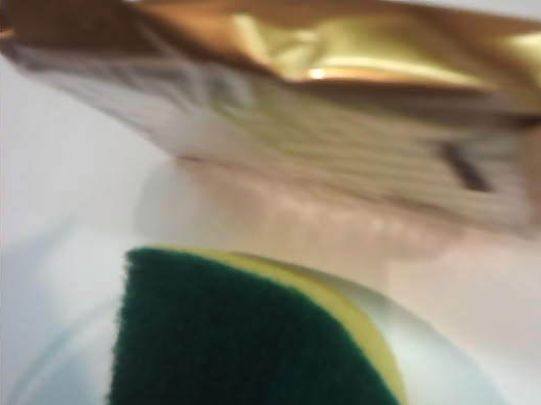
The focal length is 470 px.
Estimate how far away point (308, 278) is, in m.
0.108
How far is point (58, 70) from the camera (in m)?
0.081
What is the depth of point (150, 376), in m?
0.083
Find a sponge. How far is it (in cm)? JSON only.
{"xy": [249, 391], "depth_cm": 7.6}
